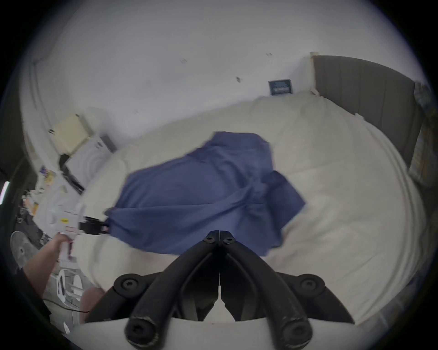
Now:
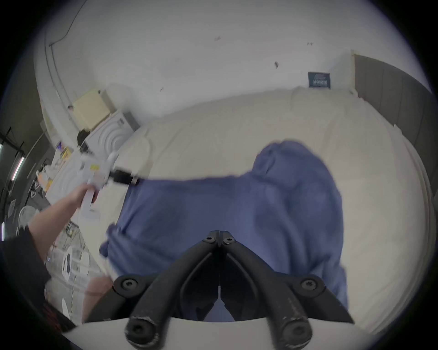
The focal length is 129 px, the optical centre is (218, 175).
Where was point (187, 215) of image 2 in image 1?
[157, 223]
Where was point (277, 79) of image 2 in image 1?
[239, 92]
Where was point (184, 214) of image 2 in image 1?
[155, 223]
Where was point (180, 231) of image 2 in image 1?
[152, 237]
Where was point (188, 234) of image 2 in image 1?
[159, 238]
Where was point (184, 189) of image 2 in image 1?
[155, 202]
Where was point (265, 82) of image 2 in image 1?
[229, 97]
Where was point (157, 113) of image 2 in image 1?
[132, 134]
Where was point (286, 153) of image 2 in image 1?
[235, 161]
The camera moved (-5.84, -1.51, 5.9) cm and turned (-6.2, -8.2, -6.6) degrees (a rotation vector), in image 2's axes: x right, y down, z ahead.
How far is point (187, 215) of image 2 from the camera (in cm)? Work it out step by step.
In image 1: (157, 223)
Lens distortion: too large to triangulate
Estimated depth ≈ 29.0 cm
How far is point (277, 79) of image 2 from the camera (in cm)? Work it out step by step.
In image 1: (239, 92)
Lens distortion: too large to triangulate
Estimated depth ≈ 67.8 cm
